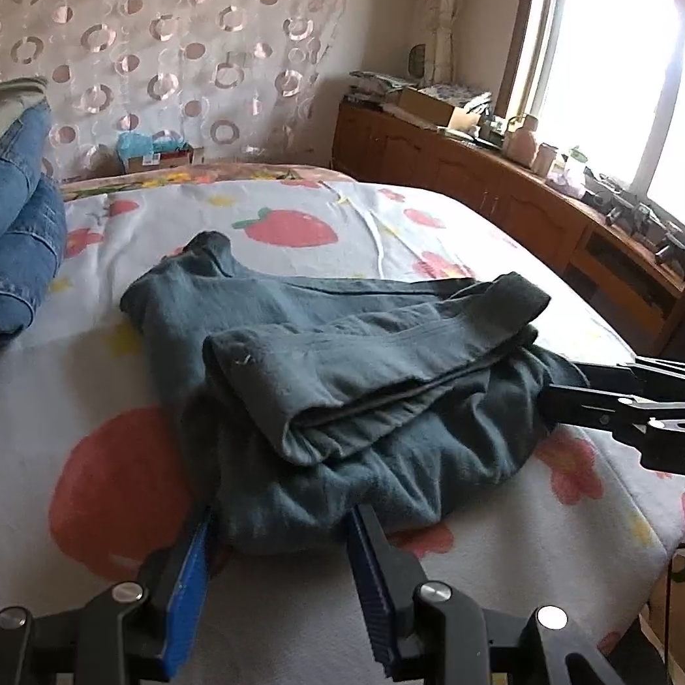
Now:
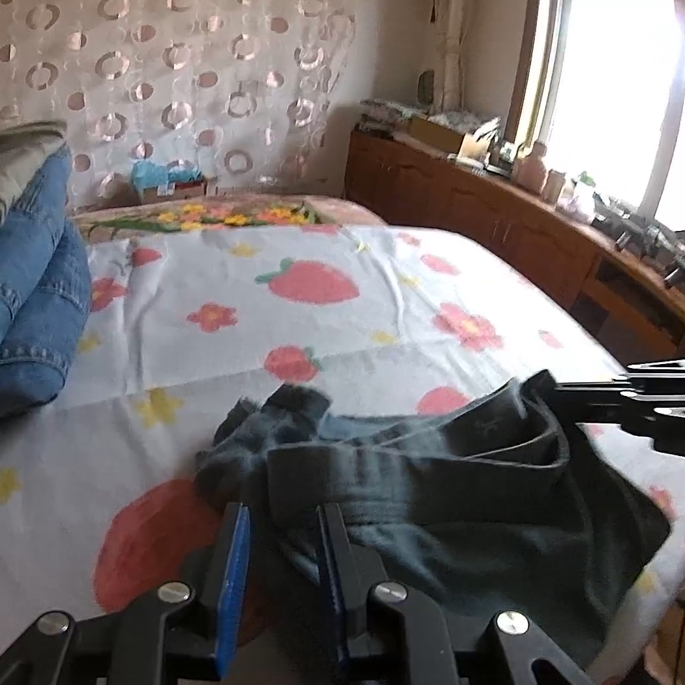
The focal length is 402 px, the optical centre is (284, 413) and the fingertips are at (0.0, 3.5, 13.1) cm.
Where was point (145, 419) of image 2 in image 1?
[112, 351]
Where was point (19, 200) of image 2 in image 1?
out of view
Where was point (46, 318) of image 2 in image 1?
[17, 257]
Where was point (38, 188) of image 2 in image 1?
[15, 137]
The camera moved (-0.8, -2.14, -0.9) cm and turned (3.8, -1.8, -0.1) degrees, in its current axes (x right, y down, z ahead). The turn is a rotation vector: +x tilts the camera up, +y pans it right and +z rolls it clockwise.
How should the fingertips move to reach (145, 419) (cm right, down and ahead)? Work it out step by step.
In image 1: (112, 351)
Lens distortion: too large to triangulate
Depth ≈ 19.9 cm
Right of the camera ≈ -7.2 cm
Down from the camera ≈ 0.3 cm
Offset = (right, down, depth) - fingertips = (-7.2, 0.3, 19.9) - (0.0, 3.5, 13.1) = (-7.2, -3.2, 6.8) cm
Is that point where the fingertips would close? no
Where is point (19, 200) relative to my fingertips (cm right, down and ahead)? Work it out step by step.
In image 1: out of view, so can't triangulate
Depth ≈ 17.8 cm
Right of the camera ≈ -16.1 cm
Down from the camera ≈ -12.9 cm
Offset = (right, down, depth) - fingertips = (-16.1, -12.9, 17.8) - (0.0, 3.5, 13.1) = (-16.1, -16.4, 4.7) cm
Is that point where the fingertips would close? no
